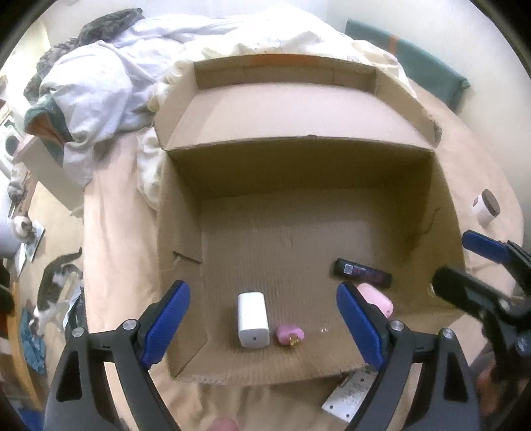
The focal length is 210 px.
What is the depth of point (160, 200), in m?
0.139
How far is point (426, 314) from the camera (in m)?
0.163
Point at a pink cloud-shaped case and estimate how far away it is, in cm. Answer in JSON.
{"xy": [377, 298], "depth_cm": 19.6}
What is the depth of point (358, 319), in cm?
7.9
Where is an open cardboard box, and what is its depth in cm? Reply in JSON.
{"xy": [299, 172], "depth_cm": 20.7}
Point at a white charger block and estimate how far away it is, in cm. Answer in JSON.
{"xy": [253, 320], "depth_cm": 16.4}
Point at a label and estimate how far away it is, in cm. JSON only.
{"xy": [362, 271], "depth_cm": 21.4}
